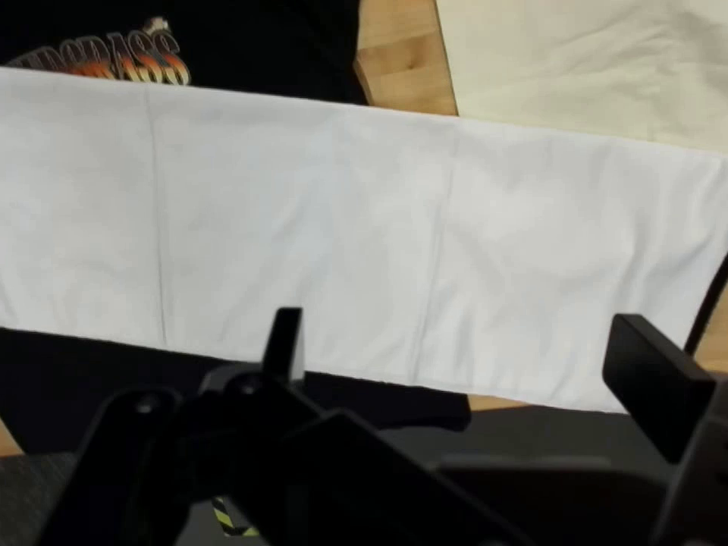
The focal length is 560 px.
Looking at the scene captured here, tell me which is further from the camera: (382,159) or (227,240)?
(227,240)

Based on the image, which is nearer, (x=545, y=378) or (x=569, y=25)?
(x=569, y=25)

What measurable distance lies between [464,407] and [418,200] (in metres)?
0.251

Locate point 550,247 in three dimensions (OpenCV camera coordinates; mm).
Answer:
(180, -25, 542)

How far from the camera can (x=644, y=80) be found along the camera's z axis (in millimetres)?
474

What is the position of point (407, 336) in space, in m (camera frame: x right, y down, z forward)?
(0.047, 0.068, 0.601)

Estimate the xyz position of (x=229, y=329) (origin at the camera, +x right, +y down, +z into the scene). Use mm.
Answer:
(-150, 63, 616)

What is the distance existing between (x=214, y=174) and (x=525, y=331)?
13.98 inches

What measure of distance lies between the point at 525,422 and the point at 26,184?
751 millimetres

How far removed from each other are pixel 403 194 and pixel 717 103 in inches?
10.89

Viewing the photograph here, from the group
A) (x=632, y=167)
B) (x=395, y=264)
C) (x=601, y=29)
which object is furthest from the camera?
(x=395, y=264)

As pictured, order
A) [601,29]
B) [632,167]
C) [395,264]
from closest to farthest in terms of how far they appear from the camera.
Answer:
[601,29]
[632,167]
[395,264]

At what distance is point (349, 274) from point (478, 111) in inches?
7.94

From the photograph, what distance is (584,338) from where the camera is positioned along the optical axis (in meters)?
0.582

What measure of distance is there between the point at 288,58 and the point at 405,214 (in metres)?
0.178

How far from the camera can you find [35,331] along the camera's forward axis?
0.637 meters

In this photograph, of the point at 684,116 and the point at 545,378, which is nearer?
the point at 684,116

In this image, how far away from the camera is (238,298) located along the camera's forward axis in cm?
59.8

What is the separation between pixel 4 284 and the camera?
610 mm

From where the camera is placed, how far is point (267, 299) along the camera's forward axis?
596 millimetres

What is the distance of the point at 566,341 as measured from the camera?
0.587 m

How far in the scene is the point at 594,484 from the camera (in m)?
0.091

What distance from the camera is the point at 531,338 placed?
1.932ft
